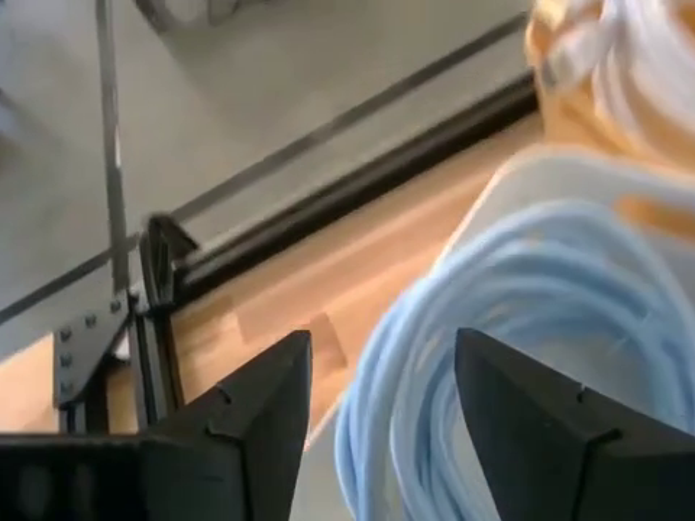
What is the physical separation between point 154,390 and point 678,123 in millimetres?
311

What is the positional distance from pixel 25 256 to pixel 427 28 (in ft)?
6.800

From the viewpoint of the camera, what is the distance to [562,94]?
0.211 meters

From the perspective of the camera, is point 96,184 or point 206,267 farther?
point 96,184

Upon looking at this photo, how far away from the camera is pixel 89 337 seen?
1.068 ft

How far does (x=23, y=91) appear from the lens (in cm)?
297.9

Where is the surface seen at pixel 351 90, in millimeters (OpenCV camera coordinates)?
(13, -713, 1974)

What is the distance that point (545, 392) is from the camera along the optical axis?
73 millimetres

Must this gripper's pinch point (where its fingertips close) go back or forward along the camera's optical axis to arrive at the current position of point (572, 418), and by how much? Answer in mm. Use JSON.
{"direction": "back", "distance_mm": 45}

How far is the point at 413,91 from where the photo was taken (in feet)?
6.104

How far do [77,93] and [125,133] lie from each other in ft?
2.326

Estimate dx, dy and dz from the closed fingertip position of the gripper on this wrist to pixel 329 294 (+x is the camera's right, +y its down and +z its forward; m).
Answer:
(-0.020, 0.002, 0.193)

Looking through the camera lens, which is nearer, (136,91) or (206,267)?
(206,267)

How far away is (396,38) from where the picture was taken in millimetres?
2062

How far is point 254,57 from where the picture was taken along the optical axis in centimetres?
232.8

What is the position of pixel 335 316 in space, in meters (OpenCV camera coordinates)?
(-0.008, 0.035, 0.293)

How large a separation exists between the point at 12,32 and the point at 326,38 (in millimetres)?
2937

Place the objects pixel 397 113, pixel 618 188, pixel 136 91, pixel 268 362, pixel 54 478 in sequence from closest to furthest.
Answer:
1. pixel 54 478
2. pixel 268 362
3. pixel 618 188
4. pixel 397 113
5. pixel 136 91

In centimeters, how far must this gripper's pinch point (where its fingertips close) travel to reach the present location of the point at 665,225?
15.1

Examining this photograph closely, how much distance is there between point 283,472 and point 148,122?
256.2 centimetres

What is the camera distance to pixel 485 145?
1.051 feet

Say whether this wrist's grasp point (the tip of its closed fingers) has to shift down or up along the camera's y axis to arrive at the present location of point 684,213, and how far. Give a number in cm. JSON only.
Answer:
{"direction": "up", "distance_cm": 3.9}

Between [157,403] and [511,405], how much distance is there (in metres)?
0.263

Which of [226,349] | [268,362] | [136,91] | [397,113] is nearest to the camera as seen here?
[268,362]

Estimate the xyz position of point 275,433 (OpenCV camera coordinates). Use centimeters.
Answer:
(-1.2, 2.9, 7.8)

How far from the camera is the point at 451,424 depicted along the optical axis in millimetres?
204

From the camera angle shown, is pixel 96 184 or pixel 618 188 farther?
pixel 96 184
